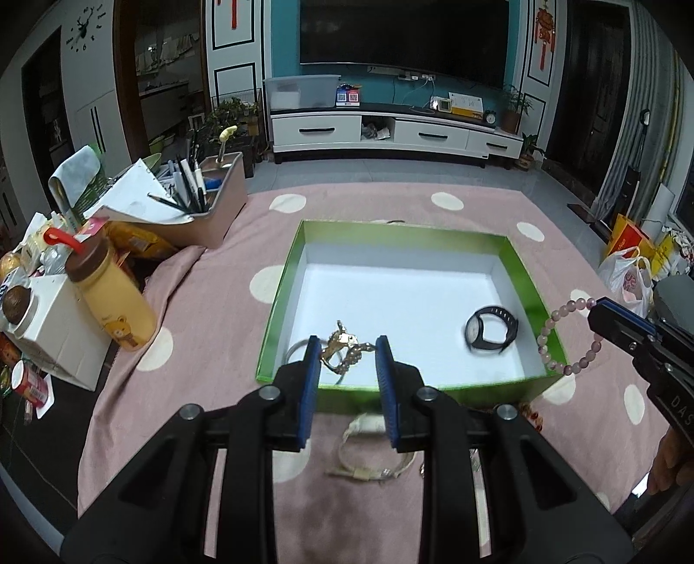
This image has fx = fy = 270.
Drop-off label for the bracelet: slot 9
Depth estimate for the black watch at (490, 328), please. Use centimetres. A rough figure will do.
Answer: 29 cm.
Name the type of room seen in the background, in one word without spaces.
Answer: lounge
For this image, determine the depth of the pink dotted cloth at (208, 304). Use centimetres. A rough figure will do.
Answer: 31 cm.
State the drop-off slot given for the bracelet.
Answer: slot 9
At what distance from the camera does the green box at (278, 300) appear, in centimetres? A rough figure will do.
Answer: 23 cm.
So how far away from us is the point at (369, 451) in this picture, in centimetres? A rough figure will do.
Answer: 20 cm.
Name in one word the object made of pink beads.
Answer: bracelet
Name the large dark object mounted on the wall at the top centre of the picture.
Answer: a television
